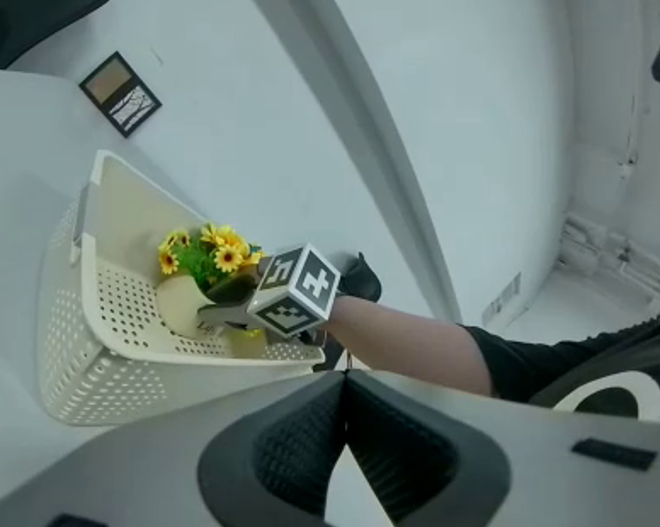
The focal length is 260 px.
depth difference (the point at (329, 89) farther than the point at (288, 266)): 48.0 centimeters.
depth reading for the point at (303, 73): 70.0 centimeters.
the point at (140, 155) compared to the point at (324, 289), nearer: The point at (324, 289).
